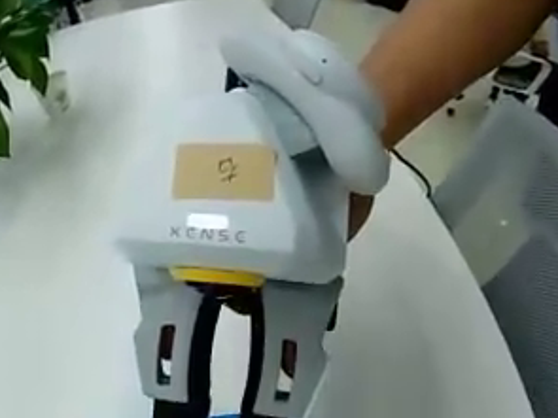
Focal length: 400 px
The point at (x=205, y=320) closer than the point at (x=29, y=167)? True or false?
=> True.
In terms of distance from the camera, does the point at (x=104, y=330) exceed the point at (x=519, y=184)? True or false?
=> False.
I'd like the distance from the camera to the point at (x=282, y=301). Round it.
=> 16 centimetres.
Tell me the distance between the camera and the point at (x=502, y=237). Round it.
=> 42 centimetres.
Measure the point at (x=267, y=324) to the point at (x=205, y=320), straight line. Round it.
=> 3 centimetres.
Next, the distance between the point at (x=282, y=301) and the point at (x=502, y=237). Round it.
=> 37 centimetres.
If I'm looking through this camera, how far away is the point at (x=267, y=324)? Round it.
=> 16 centimetres.
